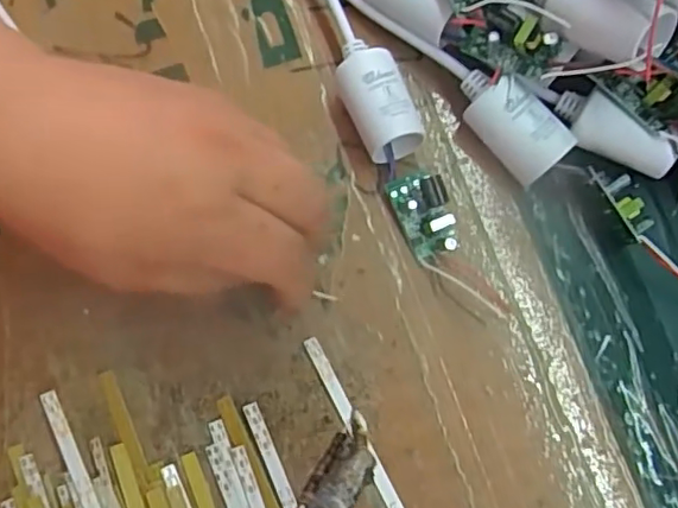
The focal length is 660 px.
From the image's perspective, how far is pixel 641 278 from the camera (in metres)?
0.298

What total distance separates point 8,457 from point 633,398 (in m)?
0.267

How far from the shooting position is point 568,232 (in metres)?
0.302

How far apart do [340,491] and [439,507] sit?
0.255 ft

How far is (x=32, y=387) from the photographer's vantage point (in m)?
0.280

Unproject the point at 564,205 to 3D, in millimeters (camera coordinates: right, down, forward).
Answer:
(103, -22, 305)

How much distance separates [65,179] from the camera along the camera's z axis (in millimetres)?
202

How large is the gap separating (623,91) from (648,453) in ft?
0.500

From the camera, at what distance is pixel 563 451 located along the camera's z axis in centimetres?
27.9

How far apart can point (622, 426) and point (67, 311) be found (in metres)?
0.246

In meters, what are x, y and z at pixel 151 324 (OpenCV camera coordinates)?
(-0.082, 0.031, 0.287)

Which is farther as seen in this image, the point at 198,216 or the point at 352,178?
the point at 352,178

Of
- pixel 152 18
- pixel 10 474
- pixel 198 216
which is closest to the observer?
pixel 198 216

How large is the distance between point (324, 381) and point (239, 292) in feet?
0.175

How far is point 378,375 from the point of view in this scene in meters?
0.285

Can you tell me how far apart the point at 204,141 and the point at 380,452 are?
0.490 ft

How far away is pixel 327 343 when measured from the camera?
11.27 inches

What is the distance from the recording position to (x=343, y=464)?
22.3 cm

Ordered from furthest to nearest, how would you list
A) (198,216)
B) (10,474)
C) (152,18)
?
(152,18) → (10,474) → (198,216)

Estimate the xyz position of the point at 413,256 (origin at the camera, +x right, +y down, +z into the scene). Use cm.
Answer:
(3.3, 0.1, 29.4)

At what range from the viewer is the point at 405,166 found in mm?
301
